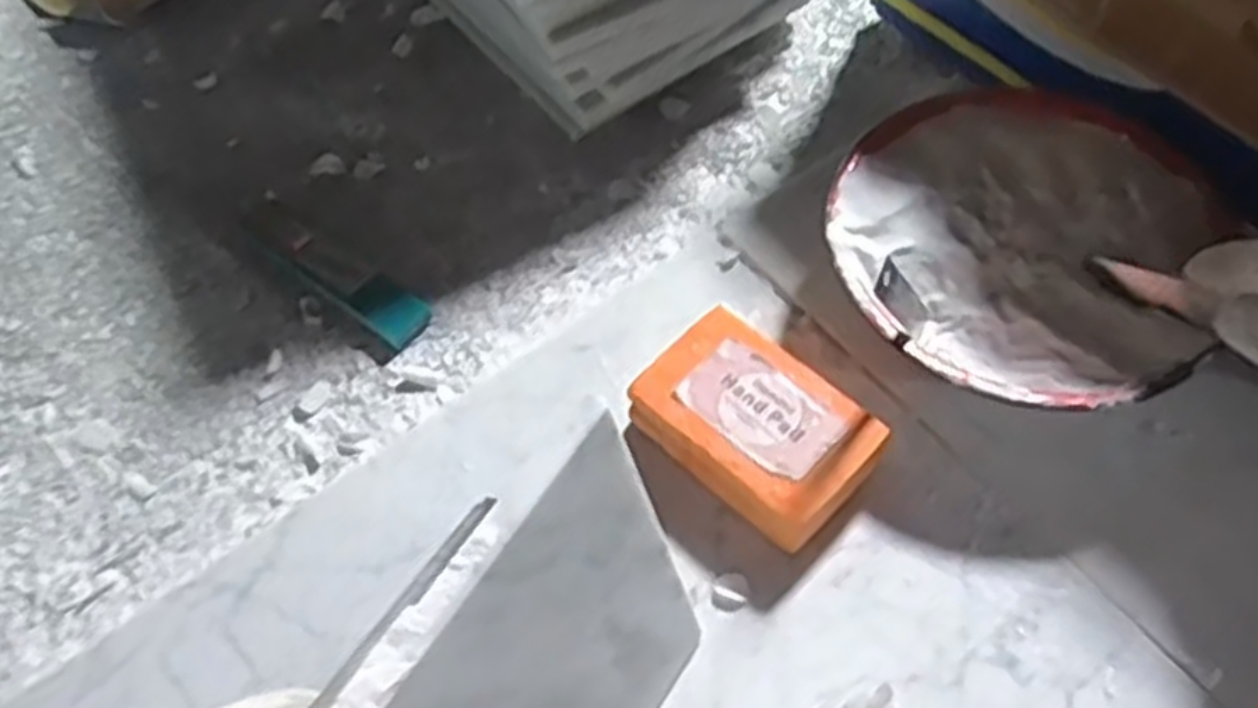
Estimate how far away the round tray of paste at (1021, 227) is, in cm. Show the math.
Edges: (823, 233), (1250, 233)
Real span ≈ 18.1 cm
Span in pixels = 1250 - 823 = 427 px
Focal length ≈ 1080 px
Distance = focal length × real span / span in pixels = 1080 × 18.1 / 427 = 45.8 cm
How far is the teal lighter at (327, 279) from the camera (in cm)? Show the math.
Edges: (253, 208), (419, 334)
Real span ≈ 10.1 cm
Span in pixels = √((419 - 253)² + (334 - 208)²) = 208 px
Distance = focal length × real span / span in pixels = 1080 × 10.1 / 208 = 52.4 cm
